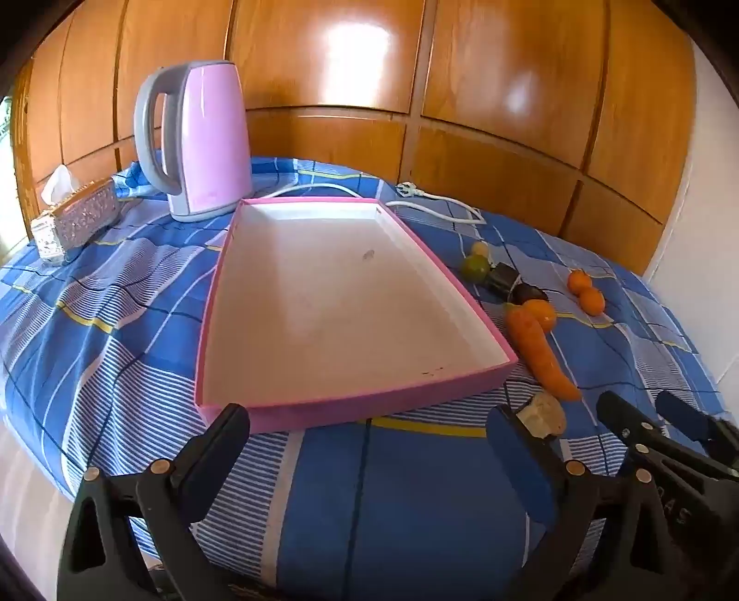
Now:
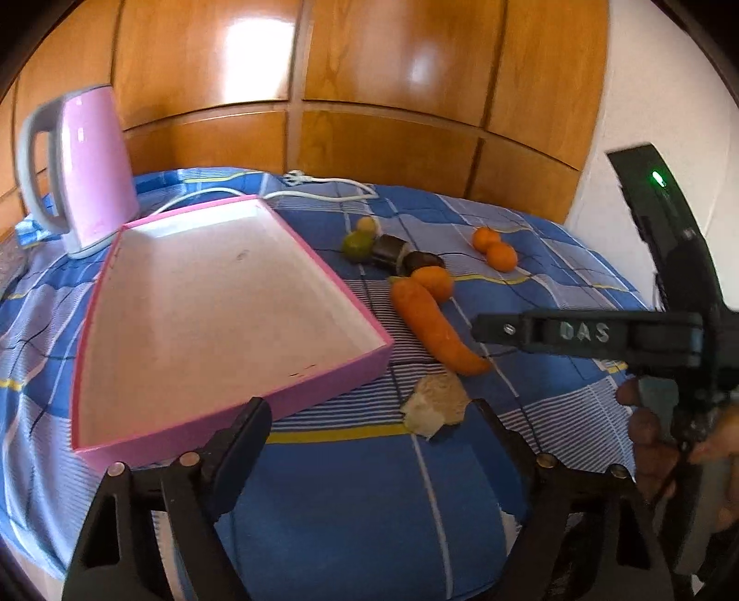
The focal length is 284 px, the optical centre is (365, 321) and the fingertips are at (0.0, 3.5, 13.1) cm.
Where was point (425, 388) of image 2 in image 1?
[538, 402]
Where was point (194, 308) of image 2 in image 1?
[323, 294]
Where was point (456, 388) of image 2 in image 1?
[558, 407]
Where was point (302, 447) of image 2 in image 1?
[430, 437]
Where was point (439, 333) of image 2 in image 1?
[544, 360]
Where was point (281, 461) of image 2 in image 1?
[410, 446]
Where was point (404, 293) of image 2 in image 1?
[518, 320]
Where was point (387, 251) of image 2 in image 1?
[502, 278]
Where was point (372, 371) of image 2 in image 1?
[493, 382]
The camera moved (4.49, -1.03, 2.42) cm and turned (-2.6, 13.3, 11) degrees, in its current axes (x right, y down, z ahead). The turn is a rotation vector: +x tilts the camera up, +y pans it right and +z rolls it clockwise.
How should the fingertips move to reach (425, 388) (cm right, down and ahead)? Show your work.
Same point in image 1: (538, 402)
Lens distortion: too large to triangulate
Estimated depth ≈ 14.3 cm
Right of the camera = (x - centre x) × depth / focal length = (425 - 365) × 14.3 / 284 = 3.0 cm
Down from the camera = (y - centre y) × depth / focal length = (388 - 321) × 14.3 / 284 = 3.4 cm
From the fingertips = (right, down, depth) - fingertips = (3.0, 3.4, 14.3) - (0.0, 3.5, 13.1) = (3.0, -0.1, 1.2) cm
Between the fingers? maybe
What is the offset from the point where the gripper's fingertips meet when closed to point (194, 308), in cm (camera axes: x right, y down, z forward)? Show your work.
Same point in image 1: (323, 294)
Lens distortion: too large to triangulate
Estimated depth ≈ 19.6 cm
Right of the camera ≈ -13.6 cm
Down from the camera ≈ -1.1 cm
From the fingertips = (right, down, depth) - fingertips = (-13.6, -1.1, 19.6) - (0.0, 3.5, 13.1) = (-13.6, -4.6, 6.5) cm
Between the fingers? no
